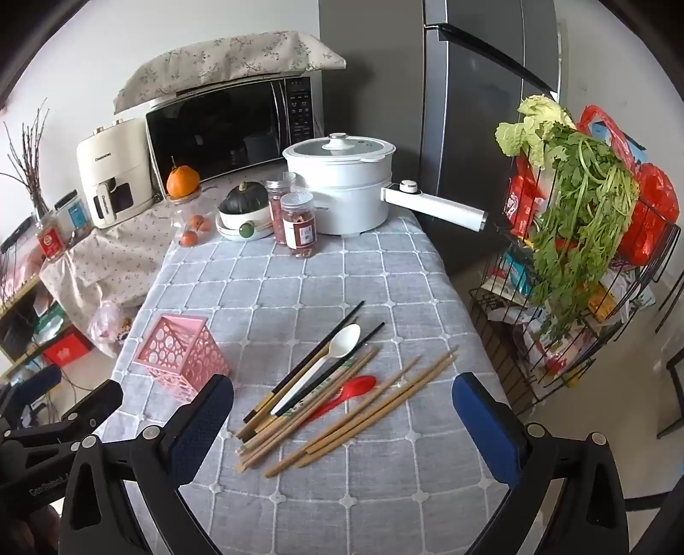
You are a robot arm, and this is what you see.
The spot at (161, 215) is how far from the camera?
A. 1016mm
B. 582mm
B.

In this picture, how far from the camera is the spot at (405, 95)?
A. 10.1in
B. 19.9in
B.

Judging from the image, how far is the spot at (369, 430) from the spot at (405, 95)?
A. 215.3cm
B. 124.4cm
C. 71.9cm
C.

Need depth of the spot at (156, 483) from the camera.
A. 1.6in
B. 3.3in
A.

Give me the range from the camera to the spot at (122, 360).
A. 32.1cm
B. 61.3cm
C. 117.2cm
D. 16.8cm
A.

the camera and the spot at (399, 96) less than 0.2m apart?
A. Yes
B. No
B.

